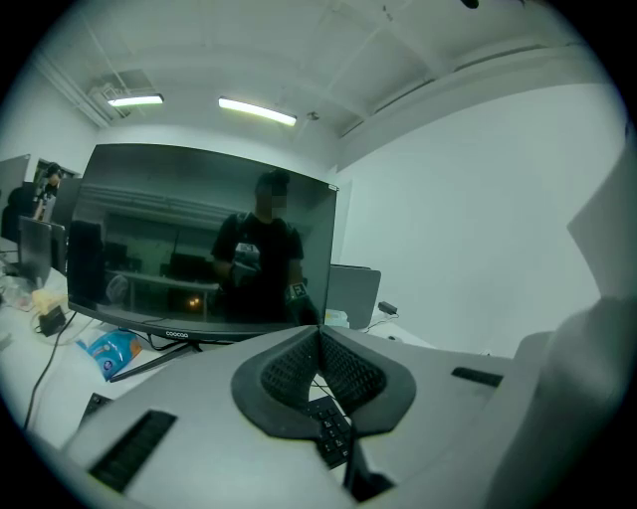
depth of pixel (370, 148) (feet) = 8.6
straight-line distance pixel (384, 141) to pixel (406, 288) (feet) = 8.6
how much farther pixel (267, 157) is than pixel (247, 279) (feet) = 8.4
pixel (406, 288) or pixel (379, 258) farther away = pixel (379, 258)
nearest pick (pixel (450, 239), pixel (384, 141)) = pixel (450, 239)
